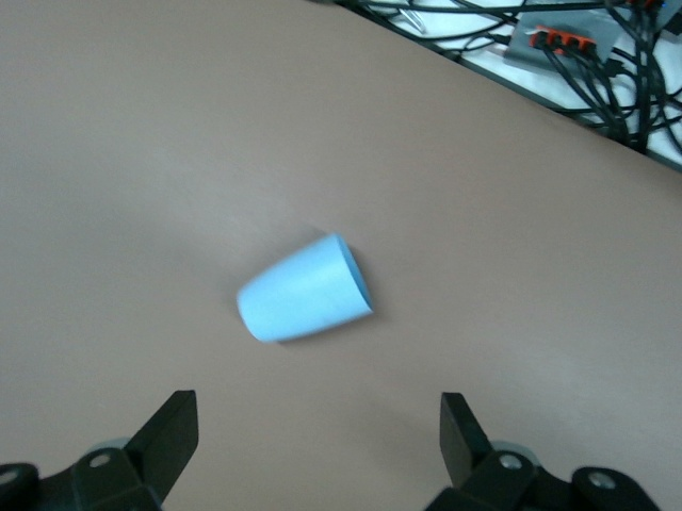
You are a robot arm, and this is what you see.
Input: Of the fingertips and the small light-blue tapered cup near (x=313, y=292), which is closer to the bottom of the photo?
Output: The fingertips
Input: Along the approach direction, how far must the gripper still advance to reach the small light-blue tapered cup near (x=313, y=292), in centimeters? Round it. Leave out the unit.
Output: 21
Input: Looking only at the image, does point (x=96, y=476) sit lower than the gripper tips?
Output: Yes
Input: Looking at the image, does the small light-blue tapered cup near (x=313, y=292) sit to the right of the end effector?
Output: No
